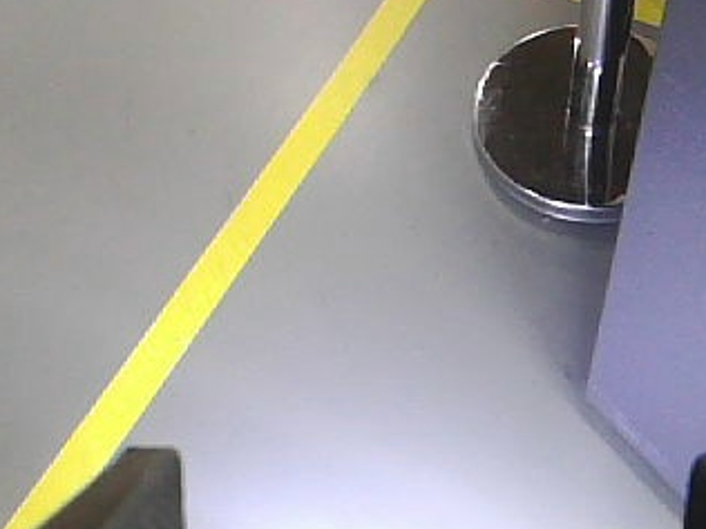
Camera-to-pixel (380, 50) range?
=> Approximately 5.0ft.
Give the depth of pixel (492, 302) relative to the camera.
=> Approximately 4.2ft.
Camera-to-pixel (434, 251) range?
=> Approximately 4.4ft.
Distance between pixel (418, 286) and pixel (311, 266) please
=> Approximately 0.4ft.
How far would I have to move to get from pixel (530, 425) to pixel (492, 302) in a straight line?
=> Approximately 0.5ft.
